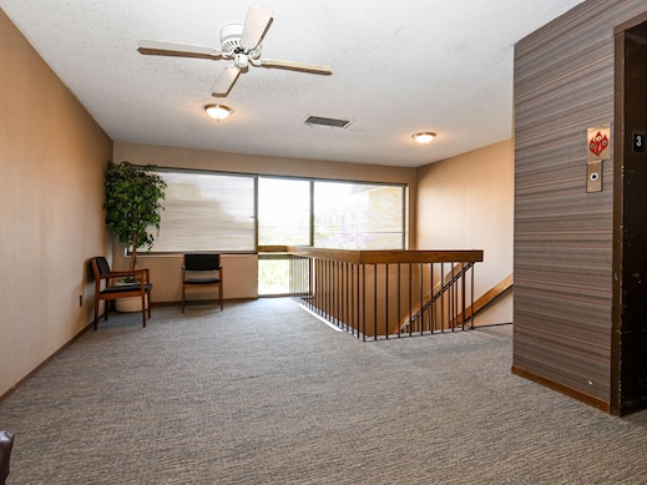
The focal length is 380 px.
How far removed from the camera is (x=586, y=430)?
6.44 ft

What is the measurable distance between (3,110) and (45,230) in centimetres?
108

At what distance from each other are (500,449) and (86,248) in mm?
4536

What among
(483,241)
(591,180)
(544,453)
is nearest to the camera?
(544,453)

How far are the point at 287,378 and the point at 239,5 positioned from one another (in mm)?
2554

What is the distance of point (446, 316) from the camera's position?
641 centimetres

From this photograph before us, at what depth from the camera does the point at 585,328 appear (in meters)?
2.24

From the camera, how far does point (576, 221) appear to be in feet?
7.50

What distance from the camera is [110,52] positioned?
301 cm

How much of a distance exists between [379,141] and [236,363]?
148 inches

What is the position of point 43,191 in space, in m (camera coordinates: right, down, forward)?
(-2.29, -0.42, 3.20)

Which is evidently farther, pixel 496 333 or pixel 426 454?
pixel 496 333

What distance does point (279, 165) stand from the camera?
6582 mm

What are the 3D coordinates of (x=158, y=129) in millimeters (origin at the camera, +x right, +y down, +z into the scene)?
(-2157, -1501, 5063)

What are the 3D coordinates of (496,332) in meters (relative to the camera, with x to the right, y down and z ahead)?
(1.91, 0.99, 4.06)

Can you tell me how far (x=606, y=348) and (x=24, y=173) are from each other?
406 centimetres

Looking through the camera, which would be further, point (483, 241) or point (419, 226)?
point (419, 226)

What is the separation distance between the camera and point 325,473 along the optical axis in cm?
169

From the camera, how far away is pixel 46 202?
3.28 meters

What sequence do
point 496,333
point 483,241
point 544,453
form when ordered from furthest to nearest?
point 483,241 > point 496,333 > point 544,453

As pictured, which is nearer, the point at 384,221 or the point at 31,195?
the point at 31,195

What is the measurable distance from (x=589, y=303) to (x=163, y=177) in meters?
5.83

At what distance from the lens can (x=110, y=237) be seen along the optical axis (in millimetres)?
5601
